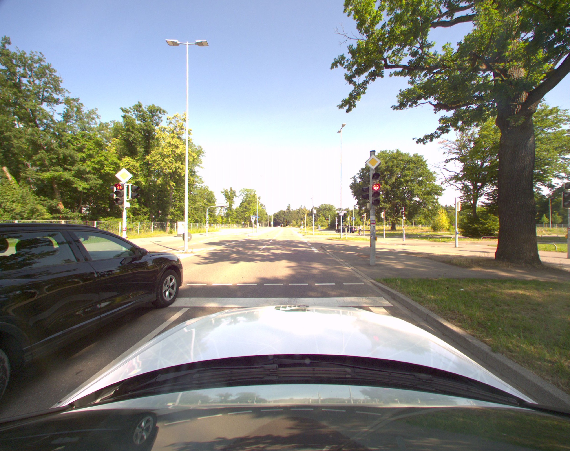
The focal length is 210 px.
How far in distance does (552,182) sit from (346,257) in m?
28.6

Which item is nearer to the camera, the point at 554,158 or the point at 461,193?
the point at 554,158

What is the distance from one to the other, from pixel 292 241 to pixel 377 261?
42.9ft

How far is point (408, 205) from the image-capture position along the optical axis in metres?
48.5

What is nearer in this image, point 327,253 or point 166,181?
point 327,253

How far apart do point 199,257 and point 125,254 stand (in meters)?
7.36

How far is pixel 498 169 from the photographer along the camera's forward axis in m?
7.51

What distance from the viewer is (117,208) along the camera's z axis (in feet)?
104

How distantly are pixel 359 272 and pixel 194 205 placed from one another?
54.5 meters

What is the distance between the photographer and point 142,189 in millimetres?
34433

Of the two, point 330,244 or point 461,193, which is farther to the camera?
point 461,193

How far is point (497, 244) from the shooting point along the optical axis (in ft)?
24.6

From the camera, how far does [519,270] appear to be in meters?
6.43

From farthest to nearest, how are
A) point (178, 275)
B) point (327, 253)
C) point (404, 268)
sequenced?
point (327, 253), point (404, 268), point (178, 275)

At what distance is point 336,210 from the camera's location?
929 inches

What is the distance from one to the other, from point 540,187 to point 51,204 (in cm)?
4948

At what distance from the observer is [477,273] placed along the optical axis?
6388mm

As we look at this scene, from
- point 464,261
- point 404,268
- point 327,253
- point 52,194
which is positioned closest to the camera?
point 404,268

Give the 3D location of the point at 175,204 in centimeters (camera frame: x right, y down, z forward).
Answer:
(-2429, -426, 4577)

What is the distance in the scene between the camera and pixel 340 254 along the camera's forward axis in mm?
11133

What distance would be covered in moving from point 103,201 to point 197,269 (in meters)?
33.0

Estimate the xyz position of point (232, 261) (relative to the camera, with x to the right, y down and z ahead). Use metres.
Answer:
(-2.44, 1.57, 9.15)

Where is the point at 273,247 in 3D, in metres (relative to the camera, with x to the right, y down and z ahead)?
(-1.09, 1.62, 15.33)
